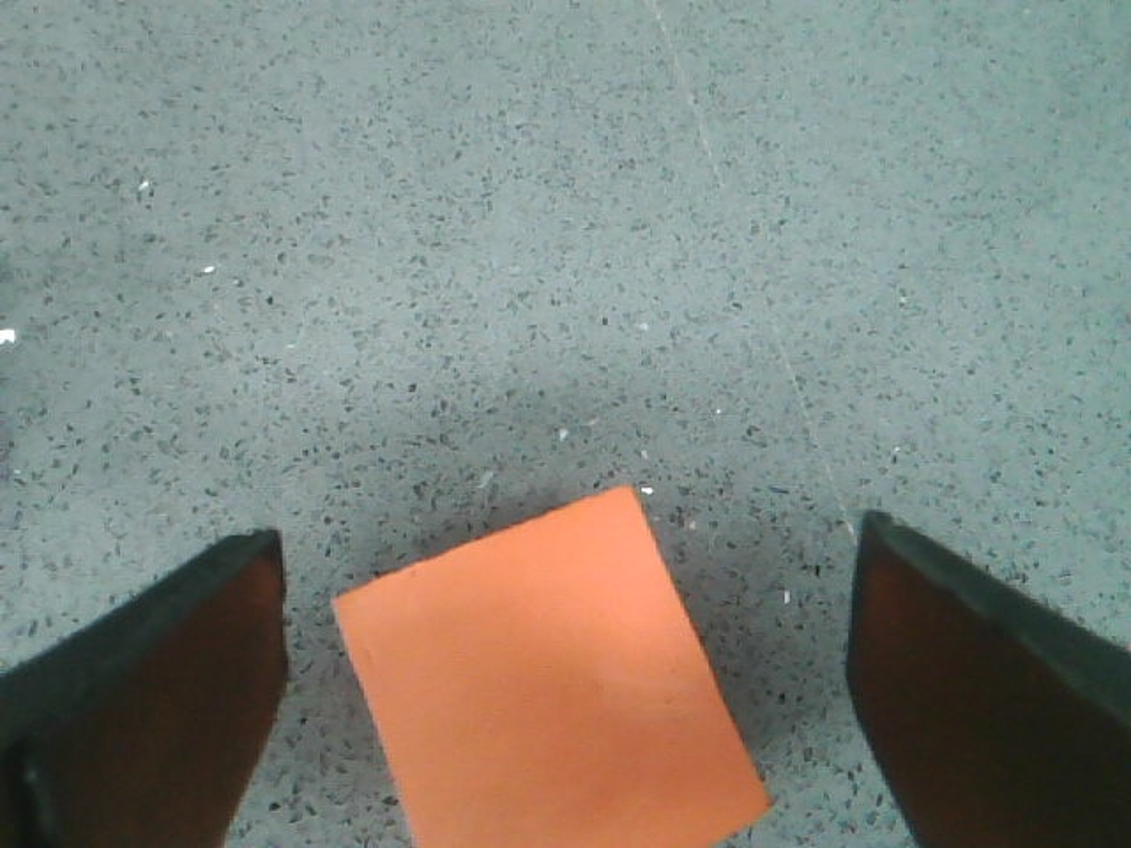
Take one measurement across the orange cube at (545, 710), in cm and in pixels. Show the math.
True span ≈ 5.8 cm
Endpoints: (391, 770), (703, 650)
Apparent span = √((703 − 391)² + (770 − 650)²) = 334 px
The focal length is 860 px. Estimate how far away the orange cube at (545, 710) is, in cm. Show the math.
Distance from the camera = focal length × true span / apparent span = 860 × 5.8 / 334 = 14.9 cm
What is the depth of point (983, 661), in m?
0.081
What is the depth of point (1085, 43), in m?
0.335
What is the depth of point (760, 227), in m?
0.276
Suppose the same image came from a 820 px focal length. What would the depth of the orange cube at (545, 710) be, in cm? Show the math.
Distance from the camera = focal length × true span / apparent span = 820 × 5.8 / 334 = 14.2 cm
